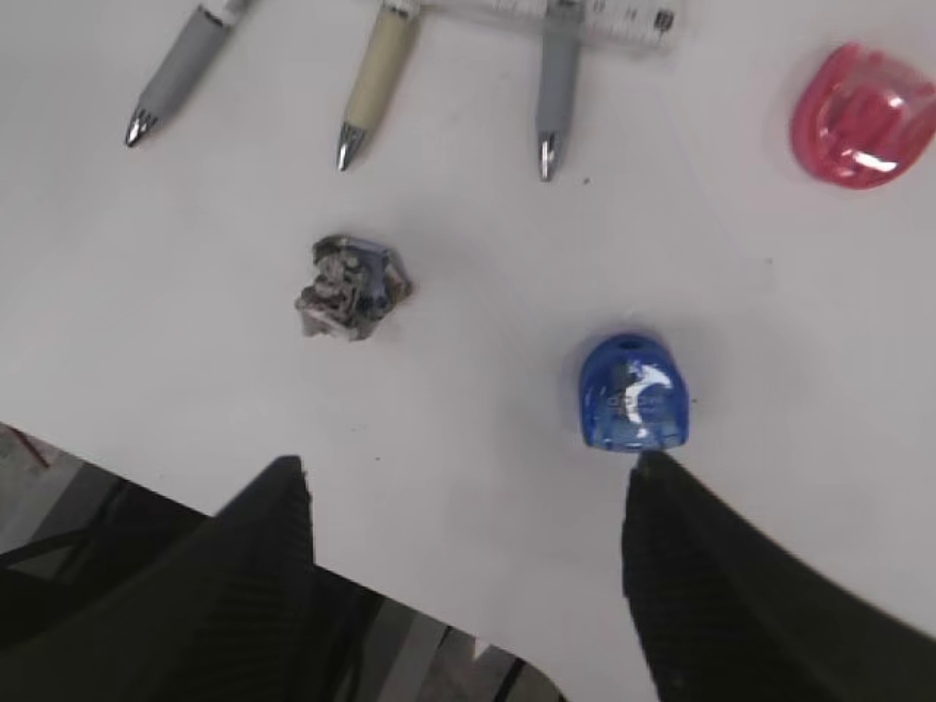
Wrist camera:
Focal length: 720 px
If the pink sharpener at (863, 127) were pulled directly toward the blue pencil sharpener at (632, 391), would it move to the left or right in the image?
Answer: Left.
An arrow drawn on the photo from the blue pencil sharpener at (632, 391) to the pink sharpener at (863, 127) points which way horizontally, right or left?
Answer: Right.
